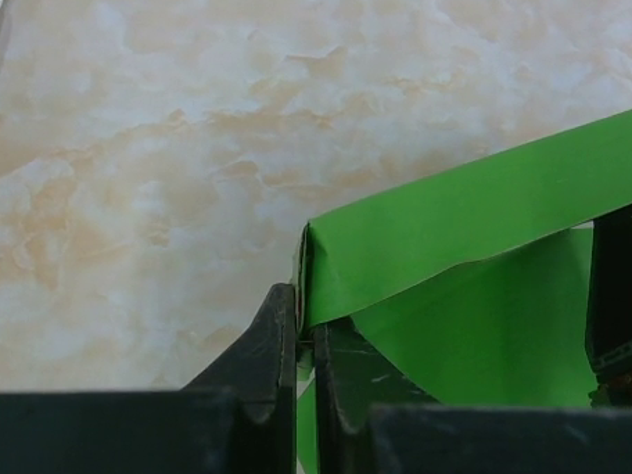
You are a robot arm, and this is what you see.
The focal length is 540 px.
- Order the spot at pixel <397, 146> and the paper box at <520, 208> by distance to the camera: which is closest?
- The closer one is the paper box at <520, 208>.
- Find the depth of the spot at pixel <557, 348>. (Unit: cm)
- I'd estimate 19.8 centimeters.
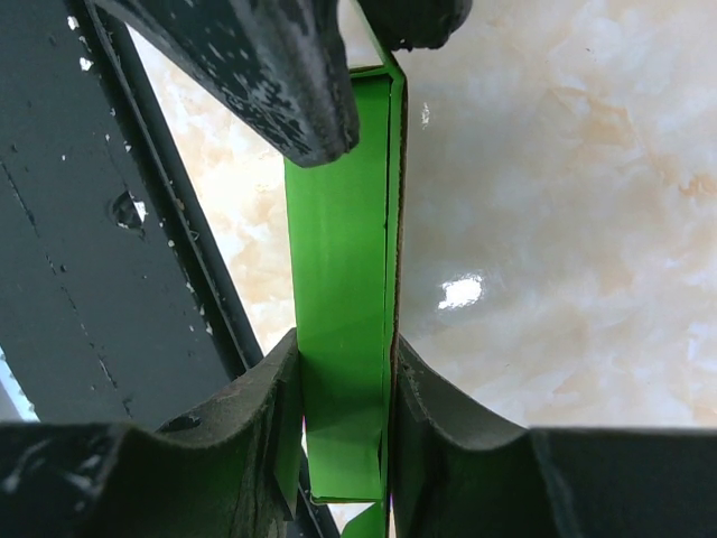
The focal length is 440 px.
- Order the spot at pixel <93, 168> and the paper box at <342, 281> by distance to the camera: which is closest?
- The closer one is the paper box at <342, 281>.
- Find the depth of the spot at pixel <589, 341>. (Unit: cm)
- I'd estimate 20.1 centimeters.
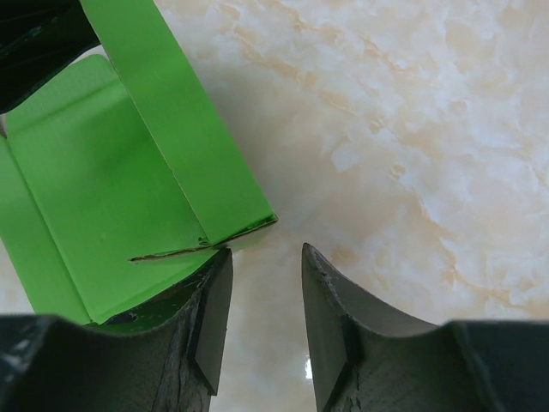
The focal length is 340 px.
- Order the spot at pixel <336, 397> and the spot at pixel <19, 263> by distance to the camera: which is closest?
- The closer one is the spot at pixel <336, 397>.
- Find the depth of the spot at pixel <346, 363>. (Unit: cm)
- I'd estimate 6.5 centimeters.
